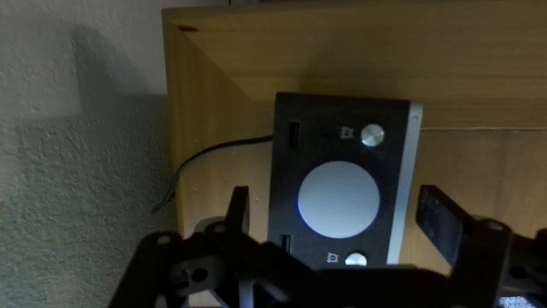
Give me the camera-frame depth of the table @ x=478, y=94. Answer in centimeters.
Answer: 20.2 cm.
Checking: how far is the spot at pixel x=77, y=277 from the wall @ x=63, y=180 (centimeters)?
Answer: 7.8 cm.
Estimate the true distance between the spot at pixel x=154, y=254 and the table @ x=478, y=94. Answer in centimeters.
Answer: 20.9 cm.
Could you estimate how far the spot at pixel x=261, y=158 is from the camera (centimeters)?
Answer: 22.3 cm.
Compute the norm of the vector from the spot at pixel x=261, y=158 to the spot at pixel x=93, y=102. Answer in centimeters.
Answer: 15.2 cm.
